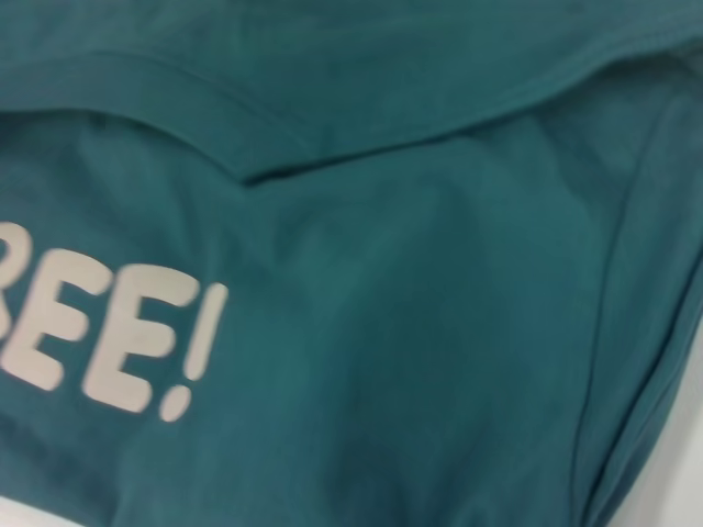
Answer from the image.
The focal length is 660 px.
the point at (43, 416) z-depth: 251 mm
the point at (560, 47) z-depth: 244 mm
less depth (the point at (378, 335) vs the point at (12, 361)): The point at (378, 335)
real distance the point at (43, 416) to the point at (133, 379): 38 mm
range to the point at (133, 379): 247 mm
